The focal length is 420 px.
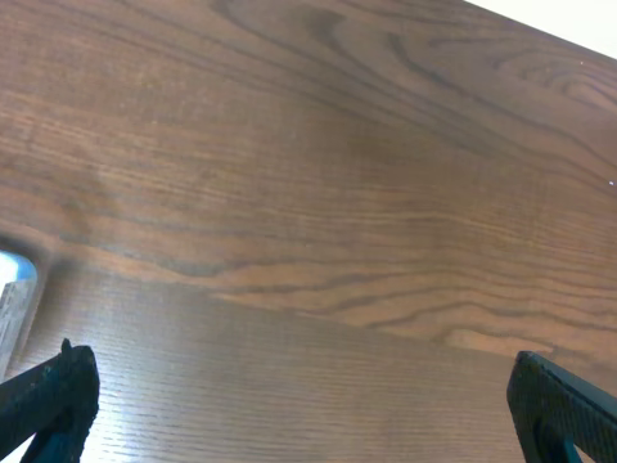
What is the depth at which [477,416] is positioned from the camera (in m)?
0.40

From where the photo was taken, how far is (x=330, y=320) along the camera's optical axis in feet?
1.23

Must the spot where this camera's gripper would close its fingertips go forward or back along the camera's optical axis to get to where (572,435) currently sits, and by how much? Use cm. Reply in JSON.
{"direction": "back", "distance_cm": 2.0}

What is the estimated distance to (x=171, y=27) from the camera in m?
0.36

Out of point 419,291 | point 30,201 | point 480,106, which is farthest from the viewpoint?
point 480,106

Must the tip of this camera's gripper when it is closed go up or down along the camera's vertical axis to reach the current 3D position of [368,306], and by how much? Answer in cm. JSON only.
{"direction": "down", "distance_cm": 3.5}

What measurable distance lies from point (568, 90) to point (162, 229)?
450 millimetres

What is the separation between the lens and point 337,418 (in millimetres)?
369

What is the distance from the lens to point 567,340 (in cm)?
43.1

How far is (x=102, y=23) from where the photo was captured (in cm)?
35.0

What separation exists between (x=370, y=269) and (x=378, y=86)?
17.7 centimetres

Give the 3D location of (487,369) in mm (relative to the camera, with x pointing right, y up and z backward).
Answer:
(174, -135, -407)

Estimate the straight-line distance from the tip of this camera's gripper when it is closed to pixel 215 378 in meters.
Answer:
0.28

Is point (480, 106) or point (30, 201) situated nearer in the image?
point (30, 201)

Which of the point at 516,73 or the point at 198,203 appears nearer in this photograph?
the point at 198,203

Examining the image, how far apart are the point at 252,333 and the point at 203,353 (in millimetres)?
43

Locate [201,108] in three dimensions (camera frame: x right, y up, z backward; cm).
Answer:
(-9.4, 10.8, -36.4)

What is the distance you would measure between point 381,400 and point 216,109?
0.984 ft

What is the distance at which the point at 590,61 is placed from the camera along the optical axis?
469 millimetres

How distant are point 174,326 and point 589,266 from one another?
42.5 cm

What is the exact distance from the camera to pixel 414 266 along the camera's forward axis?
1.306 ft

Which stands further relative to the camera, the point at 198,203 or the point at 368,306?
the point at 368,306

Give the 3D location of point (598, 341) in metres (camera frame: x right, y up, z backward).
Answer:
(0.305, -0.116, -0.440)

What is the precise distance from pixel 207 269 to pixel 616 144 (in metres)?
0.46

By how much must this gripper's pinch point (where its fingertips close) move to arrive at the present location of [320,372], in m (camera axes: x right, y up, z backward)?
(0.012, -0.090, -0.274)

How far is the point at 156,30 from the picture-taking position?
0.36 metres

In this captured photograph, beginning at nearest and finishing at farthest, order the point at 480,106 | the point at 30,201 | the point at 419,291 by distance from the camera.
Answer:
the point at 30,201
the point at 419,291
the point at 480,106
